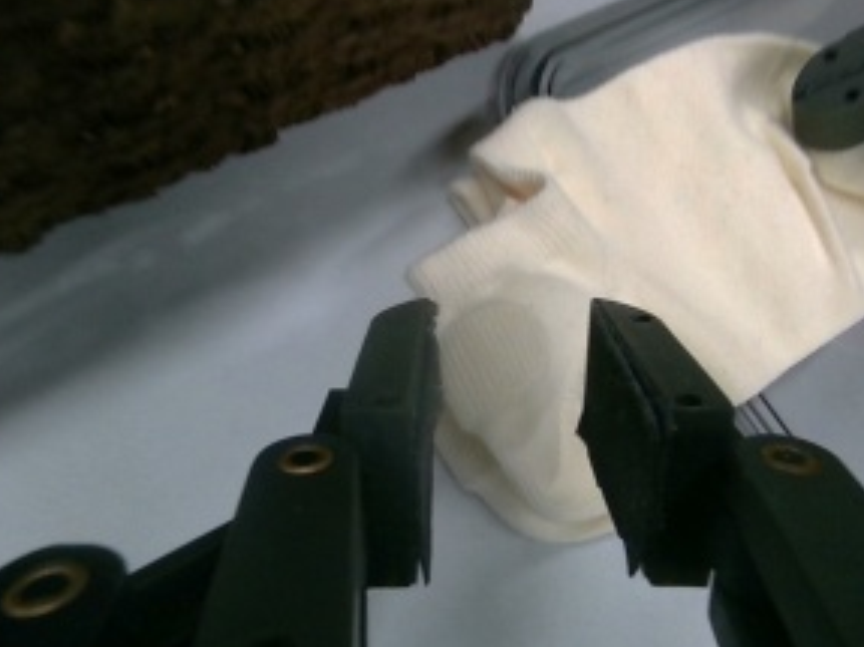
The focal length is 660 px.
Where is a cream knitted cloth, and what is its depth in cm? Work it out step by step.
Location: (645, 197)
Opposite edges: (520, 108), (758, 391)
Size in pixels = √((758 - 520)² + (391 - 108)²) = 370 px
Real size ≈ 7.9 cm
Distance = focal length × real size / size in pixels = 660 × 7.9 / 370 = 14.1 cm
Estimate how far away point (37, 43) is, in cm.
9.7
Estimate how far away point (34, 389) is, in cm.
12.4
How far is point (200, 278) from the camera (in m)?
0.139
